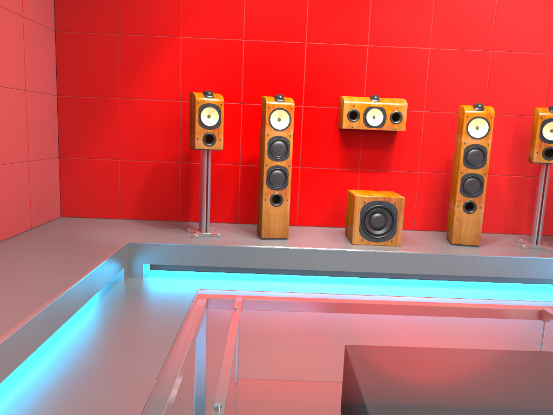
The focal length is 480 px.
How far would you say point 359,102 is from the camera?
3.70 m

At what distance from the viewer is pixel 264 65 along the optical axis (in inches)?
152

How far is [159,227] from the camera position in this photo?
3.81 meters

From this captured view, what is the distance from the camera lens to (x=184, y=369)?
72 centimetres

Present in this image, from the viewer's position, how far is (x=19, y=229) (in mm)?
3375

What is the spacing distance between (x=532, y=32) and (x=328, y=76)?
1672 mm

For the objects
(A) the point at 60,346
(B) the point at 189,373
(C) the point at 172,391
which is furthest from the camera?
(A) the point at 60,346

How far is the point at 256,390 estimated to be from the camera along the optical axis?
667 mm

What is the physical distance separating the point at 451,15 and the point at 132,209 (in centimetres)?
304

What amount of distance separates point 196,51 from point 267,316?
331 cm

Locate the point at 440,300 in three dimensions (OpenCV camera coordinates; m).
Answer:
(0.37, 0.21, 1.06)

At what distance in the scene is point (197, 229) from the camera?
145 inches

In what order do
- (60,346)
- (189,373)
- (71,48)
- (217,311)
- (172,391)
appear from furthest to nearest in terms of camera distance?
(71,48) > (60,346) > (217,311) > (189,373) > (172,391)

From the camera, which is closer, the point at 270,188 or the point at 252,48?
the point at 270,188

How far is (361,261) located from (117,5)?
108 inches

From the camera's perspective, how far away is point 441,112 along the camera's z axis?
3.94 meters

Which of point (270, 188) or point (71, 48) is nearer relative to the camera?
point (270, 188)

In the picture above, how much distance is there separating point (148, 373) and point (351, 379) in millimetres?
1563

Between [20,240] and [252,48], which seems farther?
[252,48]

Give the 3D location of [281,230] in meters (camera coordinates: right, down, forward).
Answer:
(0.04, 0.17, 3.53)

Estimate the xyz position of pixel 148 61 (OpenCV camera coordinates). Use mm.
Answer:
(-1031, -1175, 3851)

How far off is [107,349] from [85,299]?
0.40 metres

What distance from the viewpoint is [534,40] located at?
3859mm
